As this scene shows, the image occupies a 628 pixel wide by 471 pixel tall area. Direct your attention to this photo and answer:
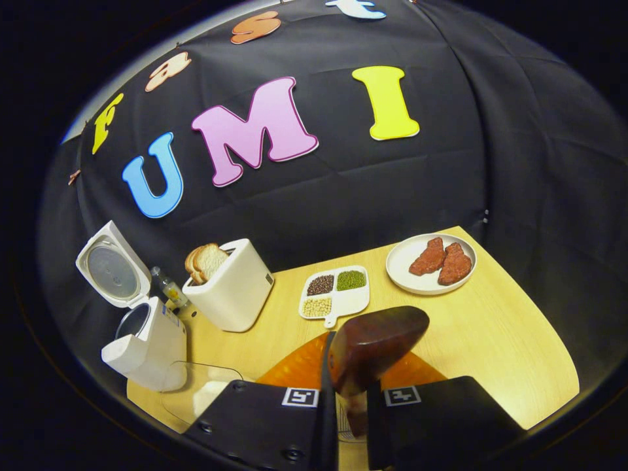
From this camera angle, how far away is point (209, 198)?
2.112ft

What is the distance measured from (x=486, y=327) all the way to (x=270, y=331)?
429 mm

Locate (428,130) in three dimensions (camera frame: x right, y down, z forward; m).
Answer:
(0.341, -0.385, 0.512)

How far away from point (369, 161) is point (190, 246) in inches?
29.12

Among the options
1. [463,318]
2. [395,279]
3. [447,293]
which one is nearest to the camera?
[463,318]

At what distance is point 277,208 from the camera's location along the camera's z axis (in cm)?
65.5

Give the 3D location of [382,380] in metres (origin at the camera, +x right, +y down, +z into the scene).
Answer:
(0.027, 0.074, 0.069)

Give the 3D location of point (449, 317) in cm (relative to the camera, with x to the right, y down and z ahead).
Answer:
(22.5, 16.1, 27.8)

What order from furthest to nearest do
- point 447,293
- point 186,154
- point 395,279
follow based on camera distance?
point 186,154 > point 395,279 > point 447,293

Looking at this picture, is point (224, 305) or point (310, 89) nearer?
point (224, 305)

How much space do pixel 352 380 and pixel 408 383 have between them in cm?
2.6

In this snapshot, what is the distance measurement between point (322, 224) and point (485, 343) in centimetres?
57.6

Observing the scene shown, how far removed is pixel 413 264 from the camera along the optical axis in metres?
0.418

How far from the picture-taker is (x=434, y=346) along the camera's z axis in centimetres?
24.5

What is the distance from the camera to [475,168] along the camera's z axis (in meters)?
0.549

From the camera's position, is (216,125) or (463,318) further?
(216,125)

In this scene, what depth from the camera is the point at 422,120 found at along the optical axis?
1.634 feet

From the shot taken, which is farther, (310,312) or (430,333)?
(310,312)

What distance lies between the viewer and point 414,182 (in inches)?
23.51

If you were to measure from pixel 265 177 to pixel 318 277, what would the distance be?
0.369 meters

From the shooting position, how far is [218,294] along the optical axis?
39.1cm

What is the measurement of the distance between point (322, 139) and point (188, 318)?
77.7 centimetres

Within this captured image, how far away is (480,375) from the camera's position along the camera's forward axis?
0.156 meters
